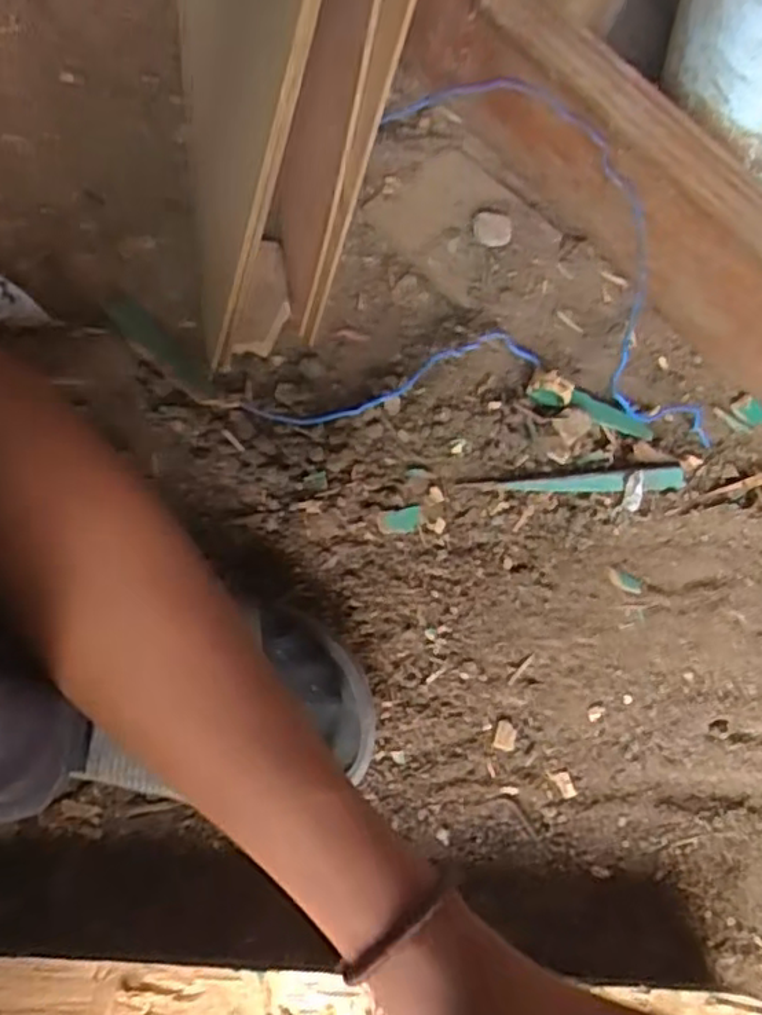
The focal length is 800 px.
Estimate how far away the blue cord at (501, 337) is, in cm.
52.0
